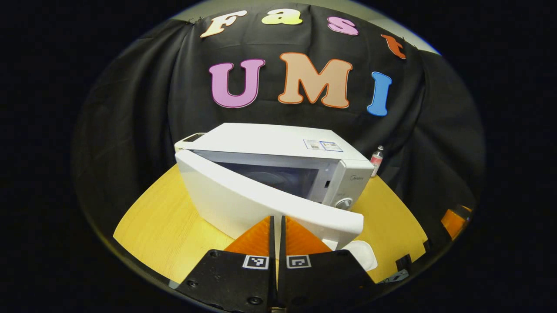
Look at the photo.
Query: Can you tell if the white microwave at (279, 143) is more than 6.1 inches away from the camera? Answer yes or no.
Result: Yes
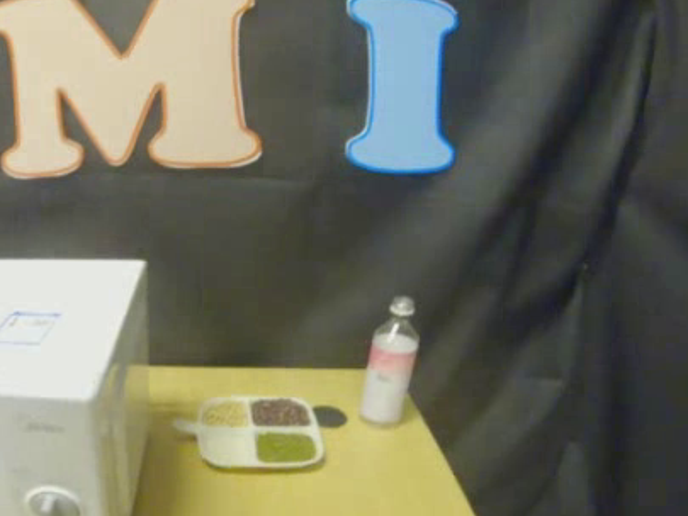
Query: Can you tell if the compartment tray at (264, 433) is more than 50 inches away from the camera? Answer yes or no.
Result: No
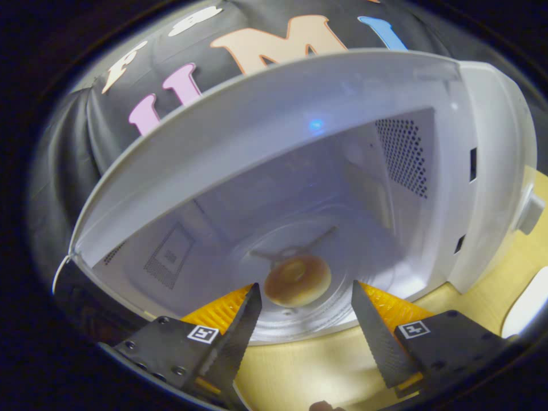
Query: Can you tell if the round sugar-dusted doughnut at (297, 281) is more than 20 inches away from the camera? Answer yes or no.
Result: No
